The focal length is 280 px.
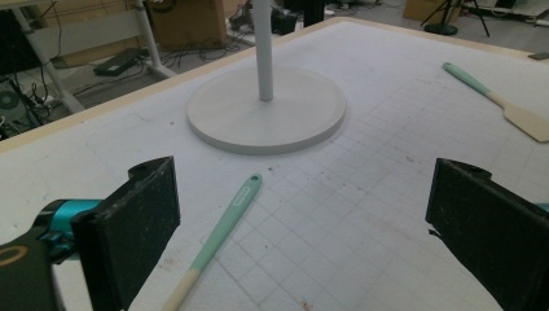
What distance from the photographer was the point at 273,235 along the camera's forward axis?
0.229 metres

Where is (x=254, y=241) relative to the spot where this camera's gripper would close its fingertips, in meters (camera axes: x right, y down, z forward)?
(-0.026, 0.062, 0.111)

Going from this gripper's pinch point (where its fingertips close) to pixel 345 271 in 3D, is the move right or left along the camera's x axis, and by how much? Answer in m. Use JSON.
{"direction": "right", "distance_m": 0.042}

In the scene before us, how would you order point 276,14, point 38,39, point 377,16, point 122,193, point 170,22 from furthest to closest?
point 377,16
point 276,14
point 170,22
point 38,39
point 122,193

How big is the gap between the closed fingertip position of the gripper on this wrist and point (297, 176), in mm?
166

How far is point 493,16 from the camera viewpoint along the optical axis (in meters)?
2.680

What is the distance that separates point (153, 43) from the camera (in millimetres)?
1768

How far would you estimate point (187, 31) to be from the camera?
6.926 feet

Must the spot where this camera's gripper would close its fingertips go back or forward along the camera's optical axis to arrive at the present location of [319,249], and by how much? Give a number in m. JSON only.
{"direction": "forward", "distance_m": 0.104}

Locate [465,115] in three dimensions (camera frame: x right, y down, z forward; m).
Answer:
(0.241, -0.049, 0.352)

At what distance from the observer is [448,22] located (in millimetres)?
2457

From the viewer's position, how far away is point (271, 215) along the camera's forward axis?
0.244m

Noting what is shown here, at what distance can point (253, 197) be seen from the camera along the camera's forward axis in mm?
259

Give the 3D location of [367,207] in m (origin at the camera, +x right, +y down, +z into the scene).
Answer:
(0.081, 0.047, 0.247)

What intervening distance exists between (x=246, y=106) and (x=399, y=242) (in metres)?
0.235

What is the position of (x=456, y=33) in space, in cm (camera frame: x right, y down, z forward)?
(151.3, -101.5, 232.1)

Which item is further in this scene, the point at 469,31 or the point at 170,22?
the point at 469,31

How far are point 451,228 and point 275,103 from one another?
30.0cm

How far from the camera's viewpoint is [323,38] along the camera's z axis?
58.3 cm

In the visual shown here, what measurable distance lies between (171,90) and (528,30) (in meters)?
3.143

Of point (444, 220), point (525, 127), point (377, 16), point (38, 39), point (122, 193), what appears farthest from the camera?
point (377, 16)

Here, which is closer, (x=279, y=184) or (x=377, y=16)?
(x=279, y=184)

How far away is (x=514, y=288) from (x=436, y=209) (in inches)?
1.28

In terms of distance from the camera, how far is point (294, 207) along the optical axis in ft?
0.819

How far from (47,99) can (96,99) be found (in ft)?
0.765

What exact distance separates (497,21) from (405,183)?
3.253 m

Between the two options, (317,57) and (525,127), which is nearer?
(525,127)
